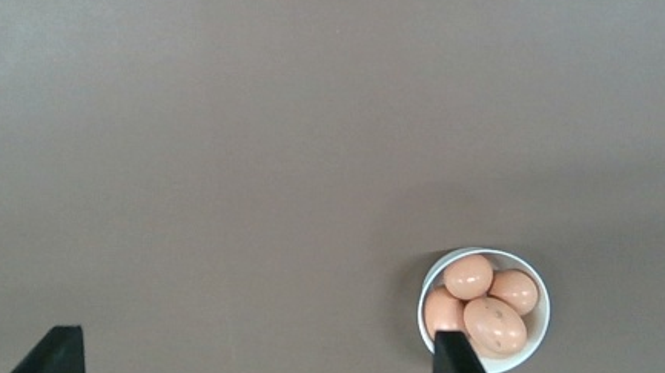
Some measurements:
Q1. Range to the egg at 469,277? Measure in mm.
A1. 532

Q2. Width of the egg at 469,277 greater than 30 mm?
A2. yes

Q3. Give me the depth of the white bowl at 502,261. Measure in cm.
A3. 55

